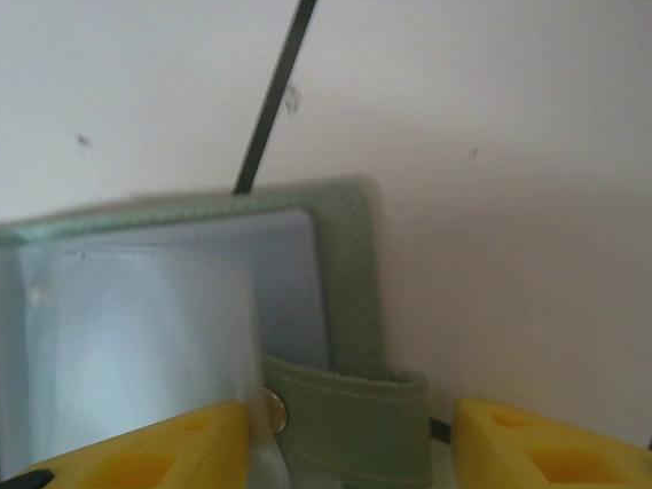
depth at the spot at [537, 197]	9.2 centimeters
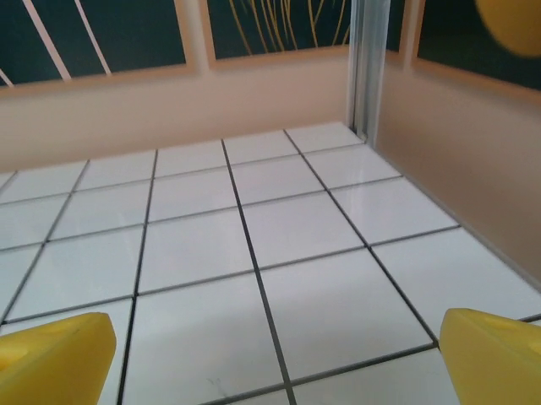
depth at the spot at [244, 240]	31.6 centimeters
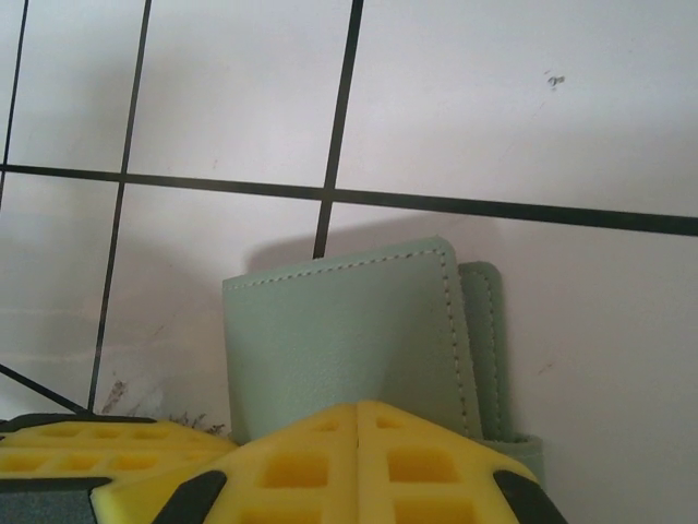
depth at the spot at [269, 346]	11.7 centimeters
